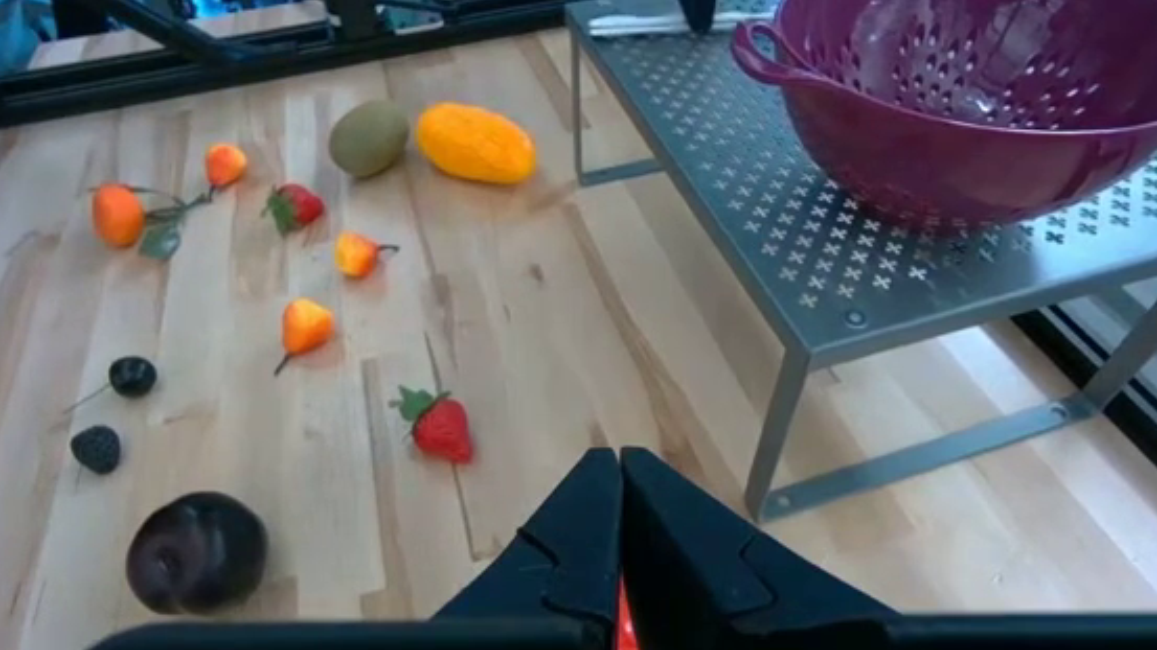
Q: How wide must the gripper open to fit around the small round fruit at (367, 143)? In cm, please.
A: 6.6 centimetres
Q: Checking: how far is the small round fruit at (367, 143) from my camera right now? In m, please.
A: 0.540 metres
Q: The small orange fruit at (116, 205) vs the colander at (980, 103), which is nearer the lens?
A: The colander
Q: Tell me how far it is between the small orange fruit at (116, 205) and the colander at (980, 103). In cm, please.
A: 55.2 centimetres
